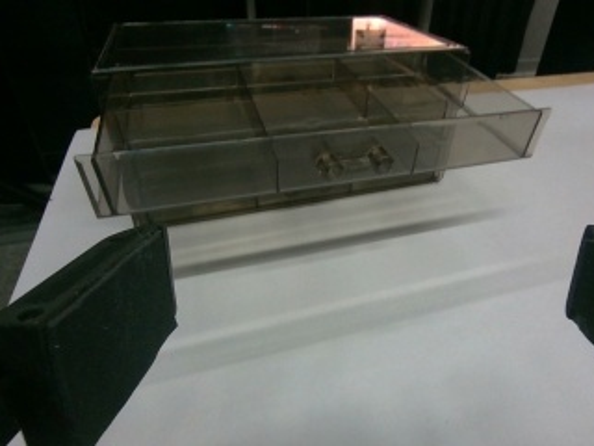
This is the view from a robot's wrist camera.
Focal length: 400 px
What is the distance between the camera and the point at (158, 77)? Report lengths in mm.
Maybe 238 mm.
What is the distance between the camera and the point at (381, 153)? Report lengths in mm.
Maybe 191 mm.
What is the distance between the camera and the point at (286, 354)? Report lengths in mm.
Maybe 201 mm.
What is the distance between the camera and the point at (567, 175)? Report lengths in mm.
Maybe 335 mm.
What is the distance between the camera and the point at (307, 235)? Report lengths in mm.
Maybe 275 mm.
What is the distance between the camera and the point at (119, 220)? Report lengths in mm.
Maybe 295 mm.
